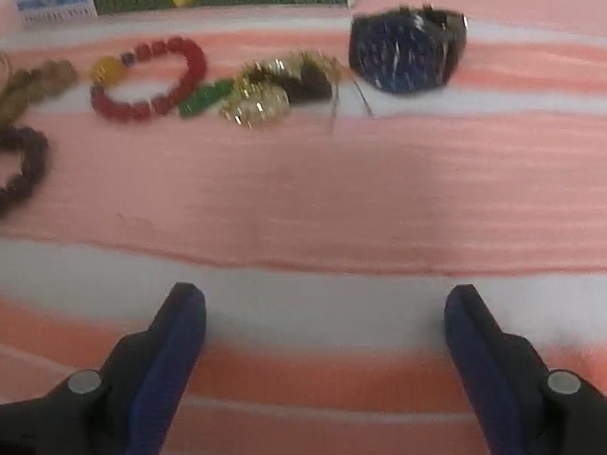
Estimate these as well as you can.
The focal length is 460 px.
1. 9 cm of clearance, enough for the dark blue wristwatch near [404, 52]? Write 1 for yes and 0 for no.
1
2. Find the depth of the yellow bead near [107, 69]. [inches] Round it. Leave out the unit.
9
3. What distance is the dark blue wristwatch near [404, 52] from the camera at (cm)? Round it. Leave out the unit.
19
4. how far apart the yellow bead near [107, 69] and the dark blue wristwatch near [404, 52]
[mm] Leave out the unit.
150
